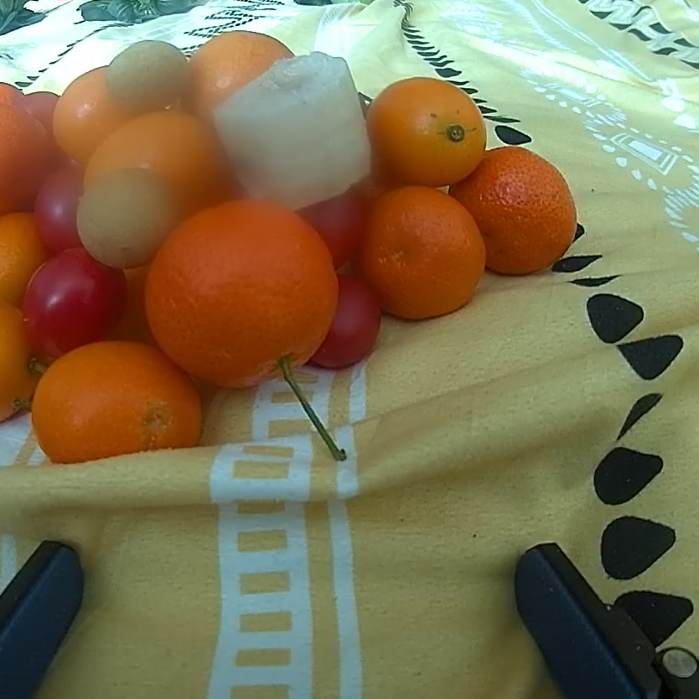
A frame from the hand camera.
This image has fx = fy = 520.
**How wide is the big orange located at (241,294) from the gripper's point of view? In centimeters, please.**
approximately 3.8 centimeters

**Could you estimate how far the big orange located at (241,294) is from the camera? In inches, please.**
approximately 3.6 inches

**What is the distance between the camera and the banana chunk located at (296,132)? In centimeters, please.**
approximately 9.8 centimeters

